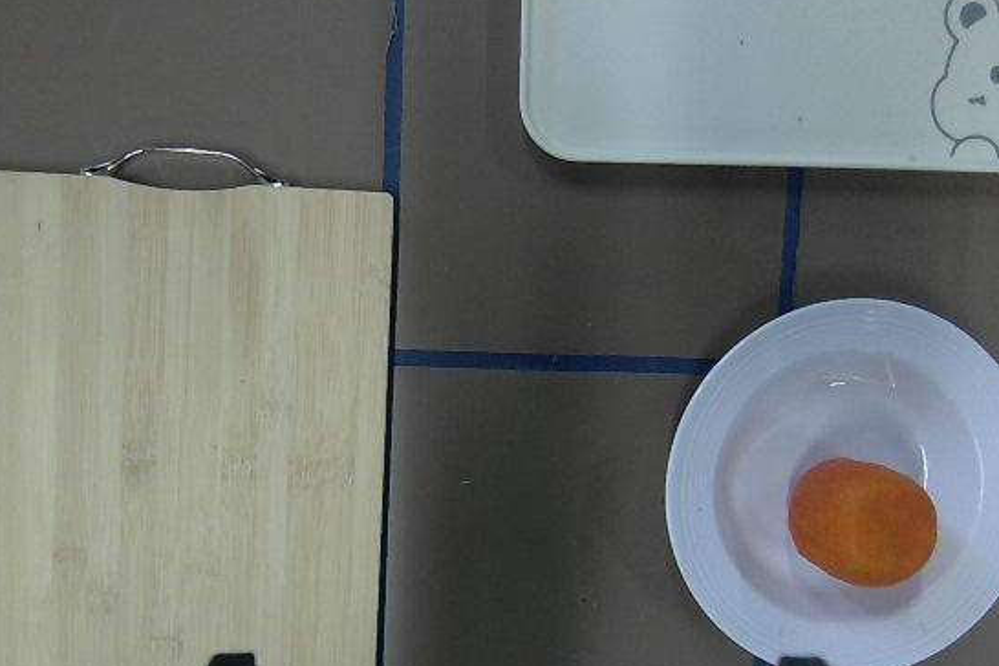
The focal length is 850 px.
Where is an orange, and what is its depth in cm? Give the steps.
Position in the image: (862, 520)
Edges: (843, 578), (881, 465)
Apparent size = sqrt((881 - 843)**2 + (578 - 465)**2) = 119 px
Real size ~ 6.6 cm
Distance from the camera = focal length * real size / apparent size = 850 * 6.6 / 119 = 47.1 cm
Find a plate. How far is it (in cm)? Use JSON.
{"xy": [866, 379], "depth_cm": 50.5}
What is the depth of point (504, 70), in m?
0.495
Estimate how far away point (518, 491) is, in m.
0.517
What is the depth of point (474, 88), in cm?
49.5
